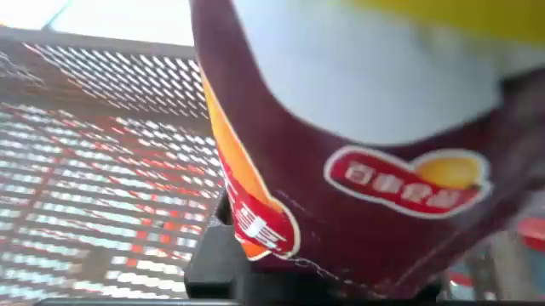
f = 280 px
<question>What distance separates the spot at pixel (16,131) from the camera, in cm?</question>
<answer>Approx. 28.0 cm</answer>
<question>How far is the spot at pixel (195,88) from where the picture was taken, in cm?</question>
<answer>Approx. 26.5 cm</answer>
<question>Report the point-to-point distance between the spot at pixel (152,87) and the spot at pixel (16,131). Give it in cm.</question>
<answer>Approx. 14.5 cm</answer>
